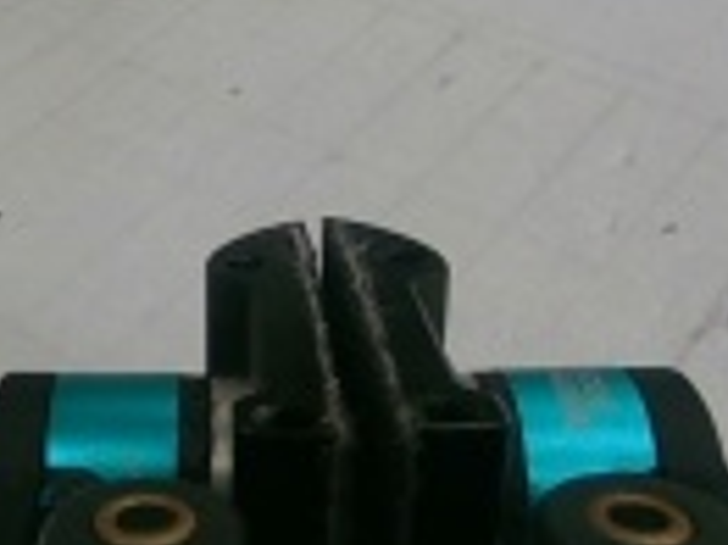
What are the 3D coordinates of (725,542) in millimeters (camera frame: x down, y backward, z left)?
(15, -71, -20)

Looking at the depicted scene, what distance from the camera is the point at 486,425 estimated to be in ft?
0.26

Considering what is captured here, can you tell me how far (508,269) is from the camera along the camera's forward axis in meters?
0.22

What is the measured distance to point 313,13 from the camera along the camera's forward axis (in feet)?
0.92

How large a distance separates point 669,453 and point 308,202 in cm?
15.8

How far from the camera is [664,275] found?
0.722 feet

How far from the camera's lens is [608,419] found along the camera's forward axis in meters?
0.08

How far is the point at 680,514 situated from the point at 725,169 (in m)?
0.18

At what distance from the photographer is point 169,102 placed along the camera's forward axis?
0.26 metres

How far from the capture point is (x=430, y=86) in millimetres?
260

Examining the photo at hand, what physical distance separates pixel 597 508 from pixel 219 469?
24 mm

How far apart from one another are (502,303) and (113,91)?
0.332 ft

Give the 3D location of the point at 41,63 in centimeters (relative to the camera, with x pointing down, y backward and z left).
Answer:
(-4.8, -26.9, 7.4)

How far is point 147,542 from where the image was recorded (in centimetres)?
6.7

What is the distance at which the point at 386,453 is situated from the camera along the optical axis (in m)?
0.08

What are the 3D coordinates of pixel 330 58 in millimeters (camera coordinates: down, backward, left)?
(-47, -267, 8)
